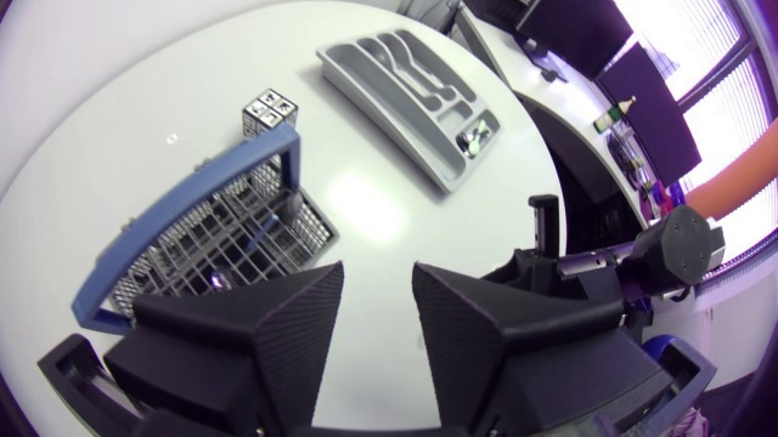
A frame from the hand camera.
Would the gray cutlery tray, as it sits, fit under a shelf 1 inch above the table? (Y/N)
N

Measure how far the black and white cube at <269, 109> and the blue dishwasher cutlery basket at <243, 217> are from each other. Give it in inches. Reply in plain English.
My estimate is 7.7 inches.

